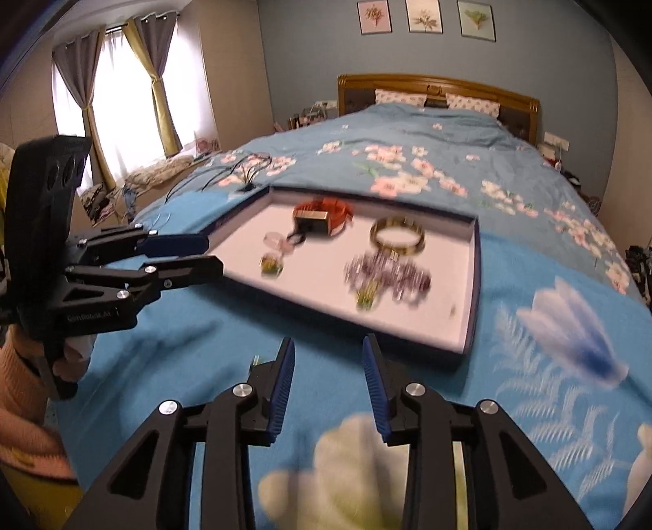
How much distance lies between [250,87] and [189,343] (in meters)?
2.91

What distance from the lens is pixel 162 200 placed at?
0.84 m

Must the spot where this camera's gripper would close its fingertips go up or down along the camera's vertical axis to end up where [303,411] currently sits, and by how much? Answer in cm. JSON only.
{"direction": "down", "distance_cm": 4.6}

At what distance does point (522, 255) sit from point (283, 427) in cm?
29.8

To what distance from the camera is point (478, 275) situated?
179 millimetres

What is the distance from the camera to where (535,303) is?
180 mm

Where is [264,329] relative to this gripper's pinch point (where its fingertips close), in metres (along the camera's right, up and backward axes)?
(-0.053, -0.002, -0.069)

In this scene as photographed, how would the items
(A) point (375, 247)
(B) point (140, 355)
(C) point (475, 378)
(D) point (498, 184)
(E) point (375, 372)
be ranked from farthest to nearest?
(D) point (498, 184) → (A) point (375, 247) → (B) point (140, 355) → (C) point (475, 378) → (E) point (375, 372)

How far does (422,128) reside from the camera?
1.14 metres

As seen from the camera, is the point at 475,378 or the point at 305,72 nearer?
the point at 475,378

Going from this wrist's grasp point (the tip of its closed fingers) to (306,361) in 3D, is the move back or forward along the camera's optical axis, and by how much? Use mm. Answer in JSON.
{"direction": "forward", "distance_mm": 45}

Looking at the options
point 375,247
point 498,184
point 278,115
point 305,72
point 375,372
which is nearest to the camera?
point 375,372

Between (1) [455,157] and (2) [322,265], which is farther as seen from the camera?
(1) [455,157]

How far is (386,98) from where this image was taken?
5.244ft

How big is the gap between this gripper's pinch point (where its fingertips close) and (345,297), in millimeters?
90

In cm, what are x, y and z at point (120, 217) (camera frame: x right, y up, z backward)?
(-166.2, 52.4, -144.4)

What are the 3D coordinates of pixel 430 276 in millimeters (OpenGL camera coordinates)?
(97, 6, -223)

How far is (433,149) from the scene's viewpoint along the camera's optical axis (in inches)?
31.37

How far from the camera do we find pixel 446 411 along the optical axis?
0.06 meters

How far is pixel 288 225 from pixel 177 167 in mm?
2163

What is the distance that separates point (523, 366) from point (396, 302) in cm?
12.3

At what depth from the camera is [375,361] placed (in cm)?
9.6

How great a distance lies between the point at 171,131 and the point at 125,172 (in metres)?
0.60

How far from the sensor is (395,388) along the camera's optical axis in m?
0.08

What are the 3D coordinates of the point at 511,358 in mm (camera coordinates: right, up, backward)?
(143, -59, -150)

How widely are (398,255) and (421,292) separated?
5.3 cm

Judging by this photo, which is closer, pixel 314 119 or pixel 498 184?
pixel 498 184
